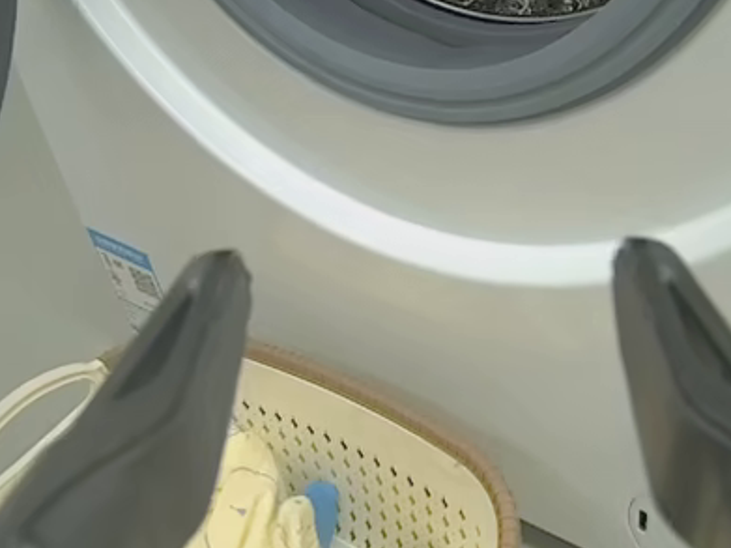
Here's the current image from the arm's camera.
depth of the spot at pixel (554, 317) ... 0.423 meters
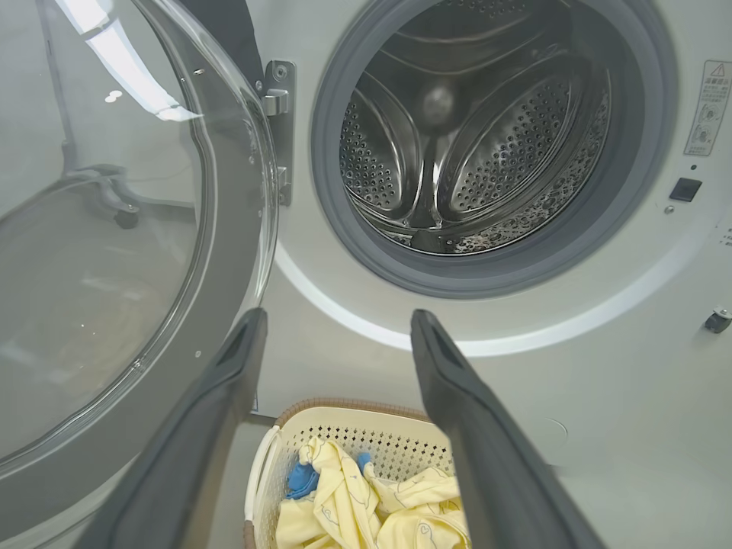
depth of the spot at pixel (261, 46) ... 0.306 meters
